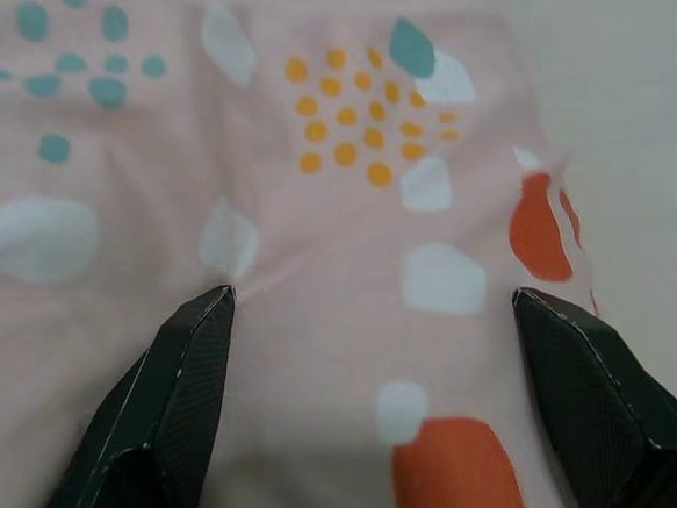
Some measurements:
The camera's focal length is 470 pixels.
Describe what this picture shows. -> Two dark gripper fingers are over a pale pink fabric printed with white, teal, yellow-orange and red-orange shapes, with a plain pale surface at the right.
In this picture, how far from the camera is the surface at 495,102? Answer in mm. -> 141 millimetres
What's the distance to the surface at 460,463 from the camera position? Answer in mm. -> 87 millimetres
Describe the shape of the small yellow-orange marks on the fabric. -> They are small, roughly round dots.
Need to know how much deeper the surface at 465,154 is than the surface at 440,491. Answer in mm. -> 44 millimetres
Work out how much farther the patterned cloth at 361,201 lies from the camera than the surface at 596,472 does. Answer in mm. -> 40 millimetres
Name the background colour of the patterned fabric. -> The fabric's background is pale pink.
